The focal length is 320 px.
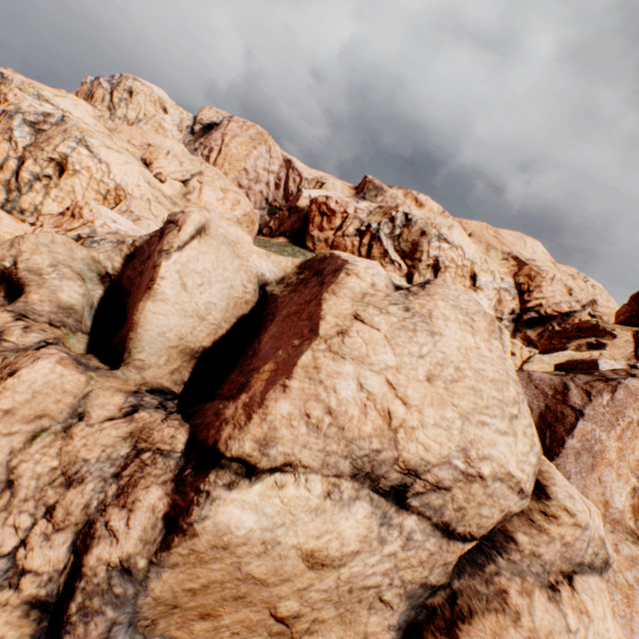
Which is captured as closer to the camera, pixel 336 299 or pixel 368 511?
pixel 368 511

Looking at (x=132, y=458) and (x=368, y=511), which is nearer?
(x=368, y=511)

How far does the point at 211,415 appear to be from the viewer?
10.9 ft

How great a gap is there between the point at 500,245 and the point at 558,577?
255 feet

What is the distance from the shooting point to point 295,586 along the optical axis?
2.55 metres

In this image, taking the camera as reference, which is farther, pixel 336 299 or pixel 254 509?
pixel 336 299

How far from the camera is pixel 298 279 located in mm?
5539

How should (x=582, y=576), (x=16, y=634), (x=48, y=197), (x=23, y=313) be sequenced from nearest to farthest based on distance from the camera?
1. (x=16, y=634)
2. (x=582, y=576)
3. (x=23, y=313)
4. (x=48, y=197)

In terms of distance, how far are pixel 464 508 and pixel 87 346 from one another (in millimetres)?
5836

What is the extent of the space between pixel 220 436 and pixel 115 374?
2.23 metres

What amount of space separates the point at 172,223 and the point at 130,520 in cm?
400

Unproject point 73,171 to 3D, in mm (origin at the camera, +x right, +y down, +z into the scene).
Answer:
(-27755, -16721, 36031)

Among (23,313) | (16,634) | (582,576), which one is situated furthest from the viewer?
(23,313)

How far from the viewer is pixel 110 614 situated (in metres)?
2.37

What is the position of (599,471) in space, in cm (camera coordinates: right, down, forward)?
(441, 240, 503)

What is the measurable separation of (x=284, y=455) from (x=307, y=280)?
10.6ft

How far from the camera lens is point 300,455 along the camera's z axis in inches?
104

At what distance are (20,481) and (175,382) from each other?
185 centimetres

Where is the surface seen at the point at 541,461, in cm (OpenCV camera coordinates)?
(231, 148, 333)

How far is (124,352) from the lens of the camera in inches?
177

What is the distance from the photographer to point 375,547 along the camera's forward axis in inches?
103

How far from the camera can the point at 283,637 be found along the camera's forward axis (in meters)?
2.74

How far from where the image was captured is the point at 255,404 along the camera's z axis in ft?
9.65
